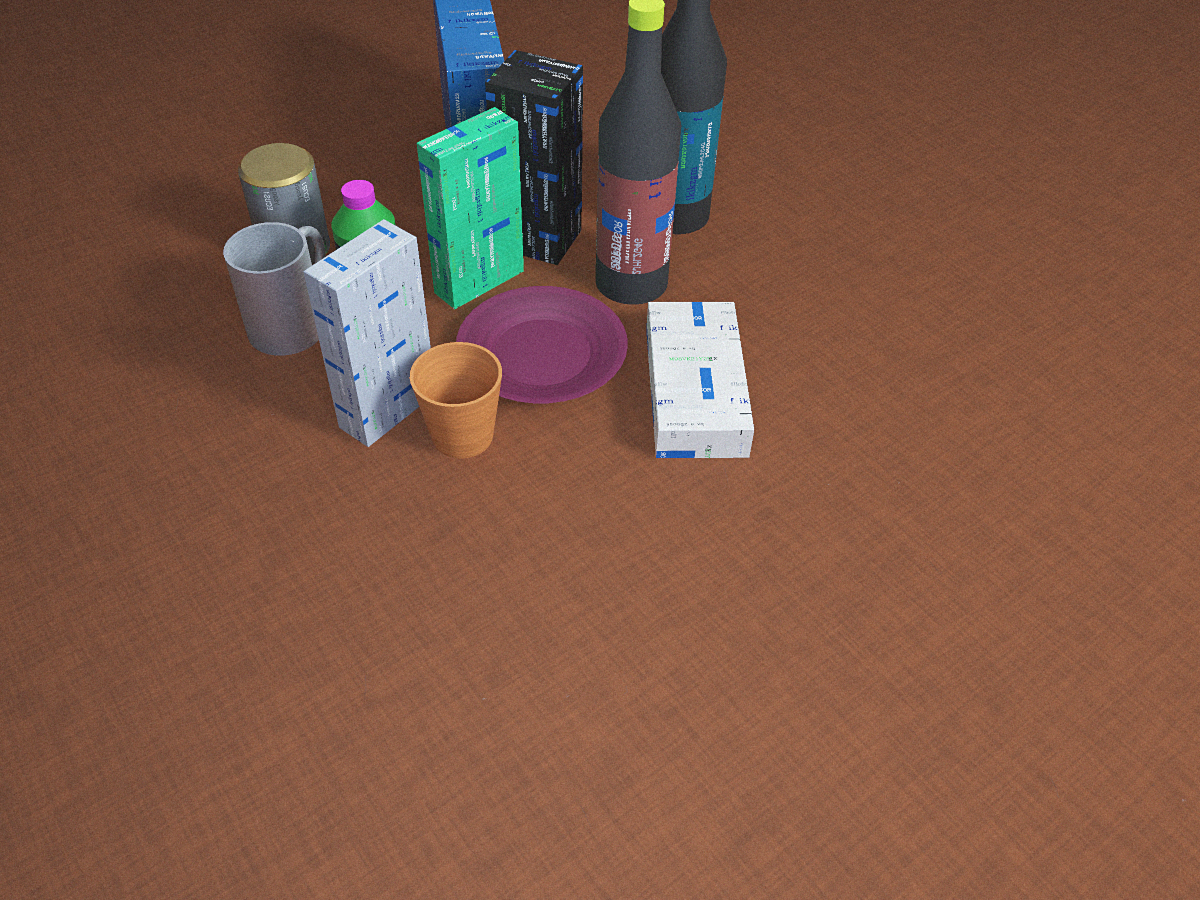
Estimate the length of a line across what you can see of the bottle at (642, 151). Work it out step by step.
Actual size ≈ 7.4 cm
Edges: (598, 150), (678, 153)
Size in the image = √((678 - 598)² + (153 - 150)²) = 80 px
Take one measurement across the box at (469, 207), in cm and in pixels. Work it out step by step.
Actual size ≈ 9.8 cm
Edges: (425, 213), (520, 202)
Size in the image = √((520 - 425)² + (213 - 202)²) = 96 px
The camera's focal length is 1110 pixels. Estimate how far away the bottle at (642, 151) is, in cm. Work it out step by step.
Depth = focal length × actual size / size in the image = 1110 × 7.4 / 80 = 102.7 cm
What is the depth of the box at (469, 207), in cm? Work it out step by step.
Depth = focal length × actual size / size in the image = 1110 × 9.8 / 96 = 113.3 cm
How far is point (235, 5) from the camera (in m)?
1.534
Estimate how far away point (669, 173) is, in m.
1.034
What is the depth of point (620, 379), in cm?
106.5
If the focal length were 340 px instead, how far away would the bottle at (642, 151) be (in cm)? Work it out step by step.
Depth = focal length × actual size / size in the image = 340 × 7.4 / 80 = 31.4 cm
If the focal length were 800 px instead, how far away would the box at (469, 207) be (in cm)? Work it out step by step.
Depth = focal length × actual size / size in the image = 800 × 9.8 / 96 = 81.7 cm
